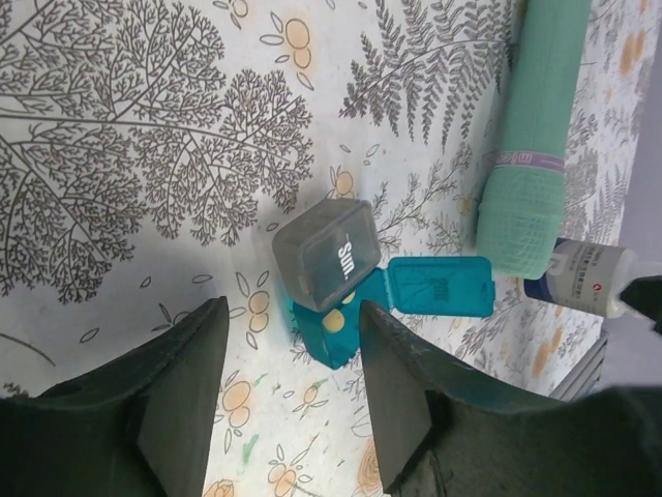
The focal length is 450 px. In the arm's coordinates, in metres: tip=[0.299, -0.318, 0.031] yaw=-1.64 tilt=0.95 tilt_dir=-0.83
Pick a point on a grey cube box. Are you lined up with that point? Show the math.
Grey cube box: at (325, 254)
Spot straight below the gripper: (252, 294)
Offset right in the picture ≈ 0.014 m
Offset up in the picture ≈ 0.017 m
Picture right, in the arm's axes = (cos(yaw), sin(yaw)) = (cos(-1.64), sin(-1.64)) = (-0.069, -0.998)
Picture up, in the arm's axes = (-sin(yaw), cos(yaw)) = (0.998, -0.069)
Move = offset right · picture right + offset up · picture up = 0.014 · (-0.069, -0.998) + 0.017 · (0.998, -0.069) = (0.016, -0.015) m
Target = tip + move = (0.299, -0.318) + (0.016, -0.015) = (0.315, -0.333) m
Distance to move = √(0.016² + (-0.015)²) = 0.022 m
Lined up (within 0.02 m)? 0.022 ≥ 0.02, so no
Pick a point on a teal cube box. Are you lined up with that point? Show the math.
Teal cube box: at (344, 338)
Spot straight below the gripper: (252, 294)
Offset right in the picture ≈ 0.027 m
Offset up in the picture ≈ -0.019 m
Picture right, in the arm's axes = (cos(yaw), sin(yaw)) = (cos(-1.64), sin(-1.64)) = (-0.069, -0.998)
Picture up, in the arm's axes = (-sin(yaw), cos(yaw)) = (0.998, -0.069)
Move = offset right · picture right + offset up · picture up = 0.027 · (-0.069, -0.998) + (-0.019) · (0.998, -0.069) = (-0.021, -0.026) m
Target = tip + move = (0.299, -0.318) + (-0.021, -0.026) = (0.278, -0.344) m
Distance to move = √((-0.021)² + (-0.026)²) = 0.033 m
Lined up (within 0.02 m)? 0.033 ≥ 0.02, so no
